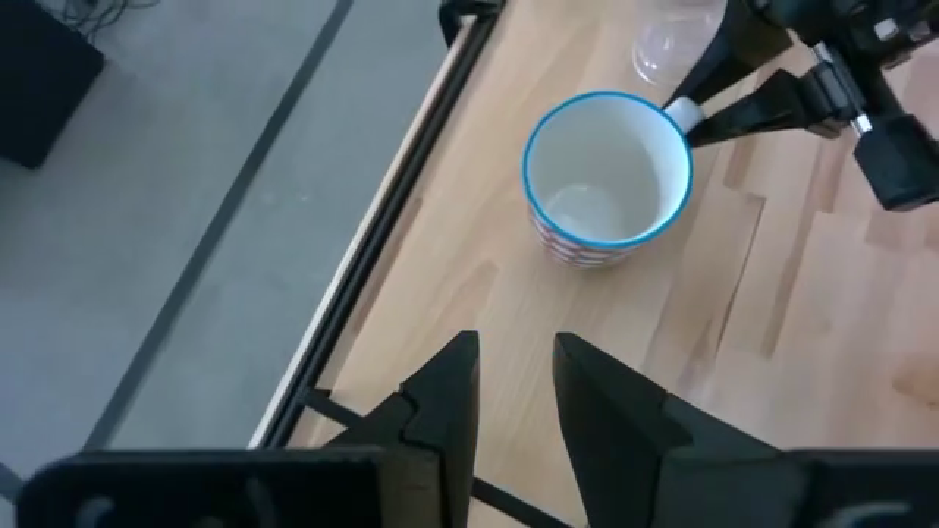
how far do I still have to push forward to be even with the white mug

19 centimeters.

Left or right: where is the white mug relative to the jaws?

Right.

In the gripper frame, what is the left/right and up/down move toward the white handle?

Right: 11 centimeters, then up: 5 centimeters.

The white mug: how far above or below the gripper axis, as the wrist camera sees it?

Up: 2 centimeters.

